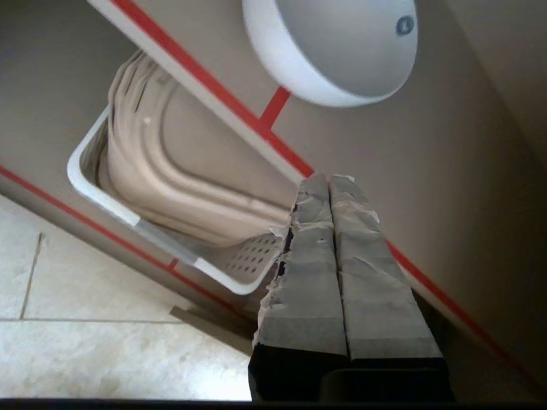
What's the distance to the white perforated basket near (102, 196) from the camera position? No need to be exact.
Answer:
~0.39 m
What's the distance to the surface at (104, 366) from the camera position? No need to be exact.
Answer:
~0.63 m
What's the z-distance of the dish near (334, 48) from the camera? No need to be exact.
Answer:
~0.24 m
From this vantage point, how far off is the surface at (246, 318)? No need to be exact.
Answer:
~0.66 m
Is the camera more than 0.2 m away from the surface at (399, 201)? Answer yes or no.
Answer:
Yes
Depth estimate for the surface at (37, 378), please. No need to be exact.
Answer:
~0.58 m
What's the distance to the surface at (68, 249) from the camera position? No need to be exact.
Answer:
~0.62 m
